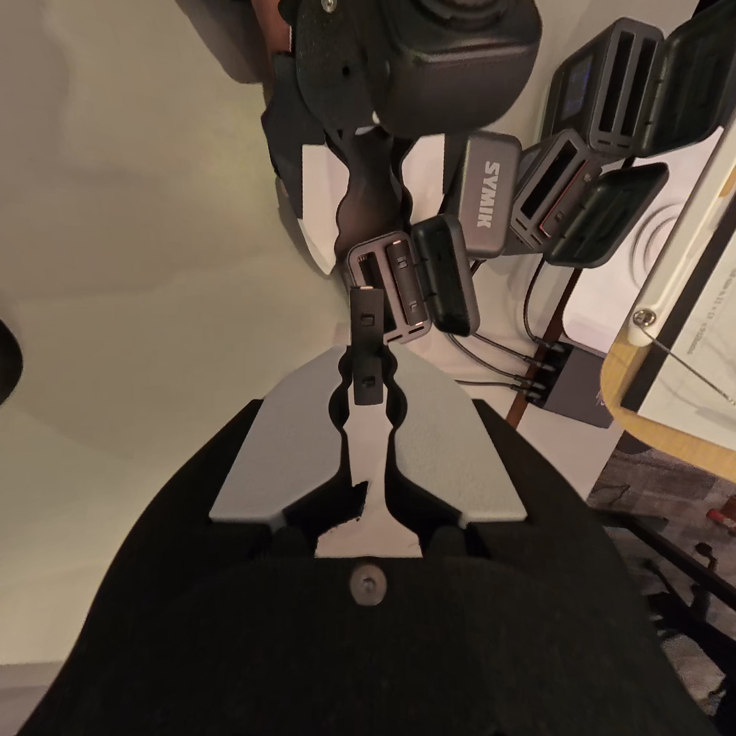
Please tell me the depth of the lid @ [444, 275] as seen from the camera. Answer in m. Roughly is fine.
It's 0.20 m away.
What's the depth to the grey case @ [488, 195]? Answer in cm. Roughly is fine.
That's 20 cm.
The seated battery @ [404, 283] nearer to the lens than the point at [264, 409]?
No
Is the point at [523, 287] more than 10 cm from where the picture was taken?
Yes
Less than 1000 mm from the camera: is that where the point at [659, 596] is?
No
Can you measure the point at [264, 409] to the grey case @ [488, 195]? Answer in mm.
roughly 199 mm
